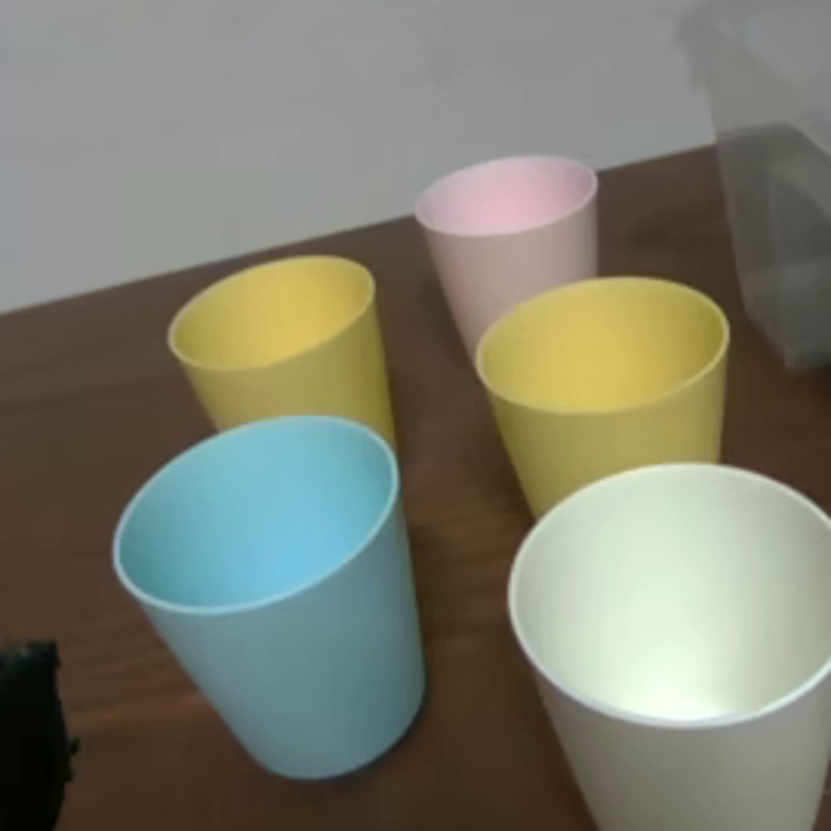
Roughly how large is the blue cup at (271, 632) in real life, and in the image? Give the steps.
Actual size ≈ 10.0 cm
Edges: (244, 425), (290, 776)
Apparent size = √((290 - 244)² + (776 - 425)²) = 354 px
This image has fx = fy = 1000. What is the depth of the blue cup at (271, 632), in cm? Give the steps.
Distance from the camera = focal length · actual size / apparent size = 1000 · 10.0 / 354 = 28.2 cm
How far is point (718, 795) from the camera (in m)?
0.207
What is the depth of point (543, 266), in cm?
39.6
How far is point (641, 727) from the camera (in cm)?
19.3
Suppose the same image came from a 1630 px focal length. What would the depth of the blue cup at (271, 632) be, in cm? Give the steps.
Distance from the camera = focal length · actual size / apparent size = 1630 · 10.0 / 354 = 46.0 cm
